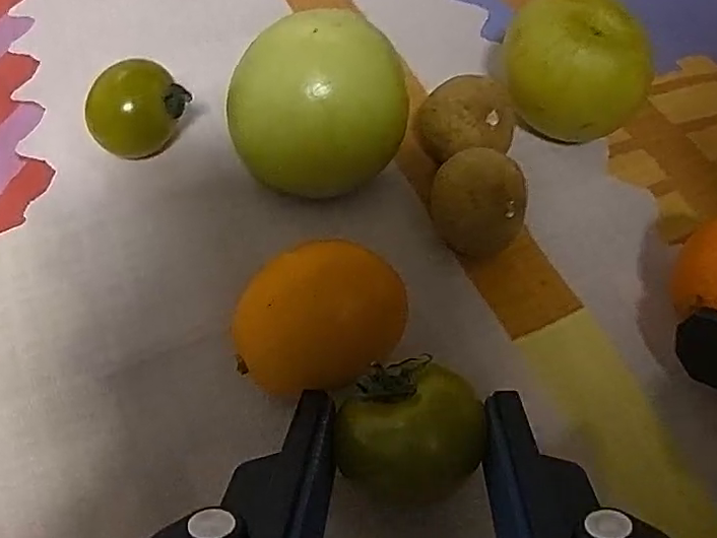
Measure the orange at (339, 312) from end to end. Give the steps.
Real span: about 3.7 cm
Edge pixels: (232, 328), (408, 303)
Span in pixels = sqrt((408 - 232)^2 + (328 - 303)^2) = 178 px
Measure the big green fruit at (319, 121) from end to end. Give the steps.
Real span: about 4.8 cm
Edge pixels: (300, 12), (333, 195)
Span in pixels = sqrt((333 - 300)^2 + (195 - 12)^2) = 186 px
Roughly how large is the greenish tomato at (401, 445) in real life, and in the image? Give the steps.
Real span: about 2.7 cm
Edge pixels: (367, 491), (457, 373)
Span in pixels = sqrt((457 - 367)^2 + (491 - 373)^2) = 148 px
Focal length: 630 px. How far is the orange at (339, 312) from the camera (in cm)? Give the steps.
Depth = focal length * real span / span in pixels = 630 * 3.7 / 178 = 13.1 cm
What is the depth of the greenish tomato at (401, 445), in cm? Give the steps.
Depth = focal length * real span / span in pixels = 630 * 2.7 / 148 = 11.5 cm
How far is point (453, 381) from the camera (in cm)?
11.2
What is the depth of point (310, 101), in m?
0.144
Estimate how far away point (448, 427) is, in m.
0.106
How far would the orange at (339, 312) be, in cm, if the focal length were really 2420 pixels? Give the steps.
Depth = focal length * real span / span in pixels = 2420 * 3.7 / 178 = 50.3 cm
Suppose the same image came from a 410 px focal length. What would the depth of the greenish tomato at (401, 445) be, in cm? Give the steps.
Depth = focal length * real span / span in pixels = 410 * 2.7 / 148 = 7.5 cm
